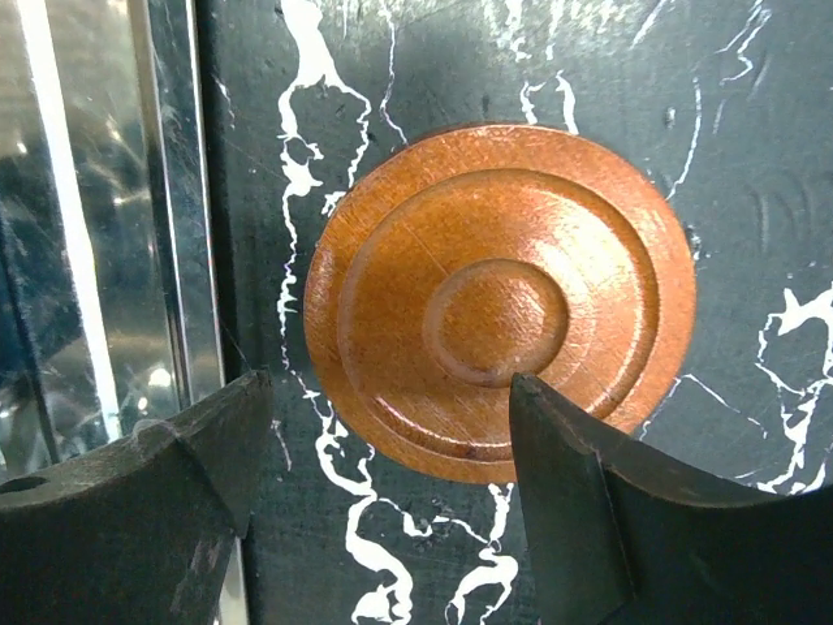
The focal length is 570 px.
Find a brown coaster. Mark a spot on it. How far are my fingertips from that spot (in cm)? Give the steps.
Where the fingertips would meet: at (386, 385), depth ≈ 14.9 cm
Brown coaster: at (501, 263), depth ≈ 14.7 cm
Ahead = object depth - fingertip depth = 14.7 - 14.9 = -0.2 cm
Right of the fingertips ≈ 3.0 cm
Down from the fingertips ≈ -3.2 cm
Total distance = √(ahead² + right² + down²) = √((-0.2)² + 3.0² + (-3.2)²) = 4.4 cm
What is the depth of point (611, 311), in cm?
15.0
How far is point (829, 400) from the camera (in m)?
0.179
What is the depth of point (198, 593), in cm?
9.7
